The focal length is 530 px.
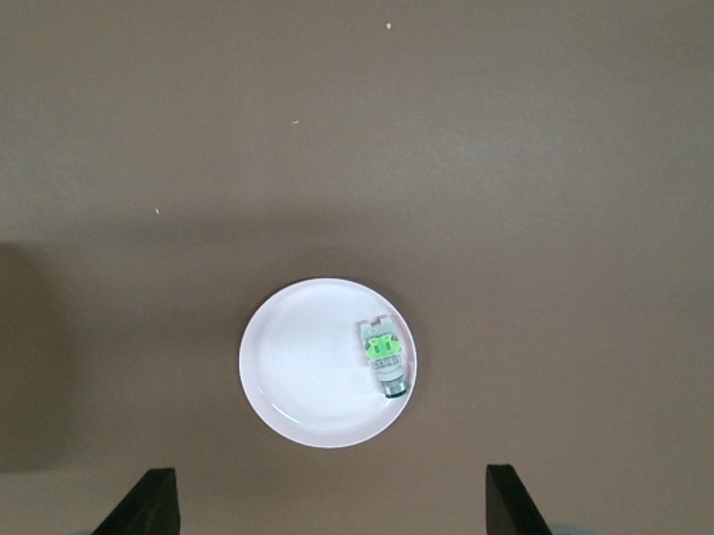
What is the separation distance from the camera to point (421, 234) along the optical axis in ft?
1.765

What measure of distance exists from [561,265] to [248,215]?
1.076 feet

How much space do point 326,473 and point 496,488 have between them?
1.579 feet

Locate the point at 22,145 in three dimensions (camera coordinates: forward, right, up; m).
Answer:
(0.530, -0.335, 0.122)

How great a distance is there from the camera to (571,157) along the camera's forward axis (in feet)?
1.724

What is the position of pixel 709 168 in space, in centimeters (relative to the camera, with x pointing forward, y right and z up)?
(52.5, 35.9, 10.1)

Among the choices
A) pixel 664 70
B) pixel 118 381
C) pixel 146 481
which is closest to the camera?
pixel 146 481

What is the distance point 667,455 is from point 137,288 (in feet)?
1.996

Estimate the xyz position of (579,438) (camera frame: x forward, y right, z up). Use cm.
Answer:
(56.6, 24.7, -19.0)

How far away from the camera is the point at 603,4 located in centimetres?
50.6

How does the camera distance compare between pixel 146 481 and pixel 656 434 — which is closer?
pixel 146 481

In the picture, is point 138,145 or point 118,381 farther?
point 118,381

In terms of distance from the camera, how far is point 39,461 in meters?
0.577

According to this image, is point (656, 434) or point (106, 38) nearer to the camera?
point (106, 38)

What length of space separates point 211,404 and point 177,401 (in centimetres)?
3.7

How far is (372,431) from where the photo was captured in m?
0.553

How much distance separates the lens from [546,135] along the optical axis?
1.715 feet

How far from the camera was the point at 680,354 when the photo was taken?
0.552 m

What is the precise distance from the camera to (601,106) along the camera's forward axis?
51.8 cm

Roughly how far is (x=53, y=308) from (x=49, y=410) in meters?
0.115

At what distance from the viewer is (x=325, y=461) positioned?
57.4 cm

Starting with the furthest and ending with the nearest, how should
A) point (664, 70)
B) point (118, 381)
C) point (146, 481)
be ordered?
point (118, 381)
point (664, 70)
point (146, 481)

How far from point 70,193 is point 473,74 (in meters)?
0.421
